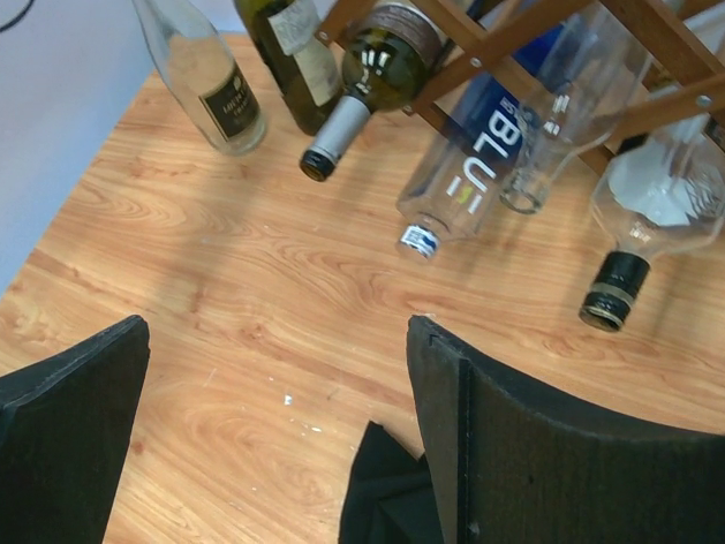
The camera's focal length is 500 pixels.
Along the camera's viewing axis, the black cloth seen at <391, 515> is 365 millimeters out.
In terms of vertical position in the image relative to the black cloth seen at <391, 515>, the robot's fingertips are further up.
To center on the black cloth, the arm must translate right.
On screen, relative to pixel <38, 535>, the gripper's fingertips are higher.
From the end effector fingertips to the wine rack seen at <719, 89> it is 320 millimeters.
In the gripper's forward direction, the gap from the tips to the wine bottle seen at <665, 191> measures 176 millimeters.
